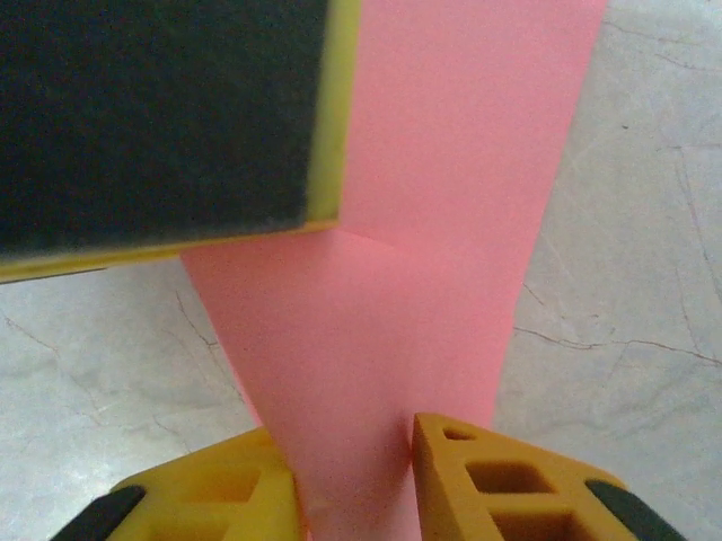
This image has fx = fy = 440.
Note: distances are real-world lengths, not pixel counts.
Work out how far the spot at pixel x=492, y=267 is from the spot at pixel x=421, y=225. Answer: 2.0 cm
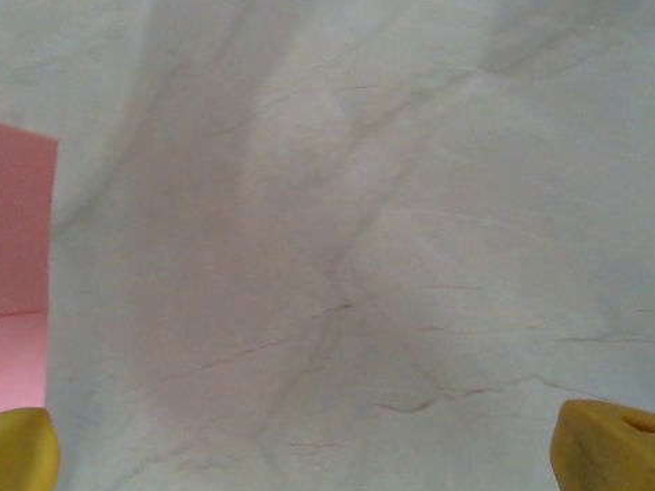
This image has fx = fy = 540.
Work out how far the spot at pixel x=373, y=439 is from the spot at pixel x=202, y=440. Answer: 10.7 cm
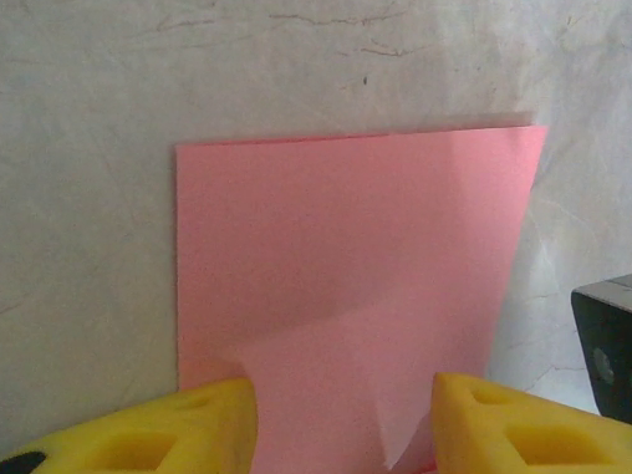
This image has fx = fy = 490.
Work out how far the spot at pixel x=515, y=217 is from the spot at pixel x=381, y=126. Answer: 6.3 cm
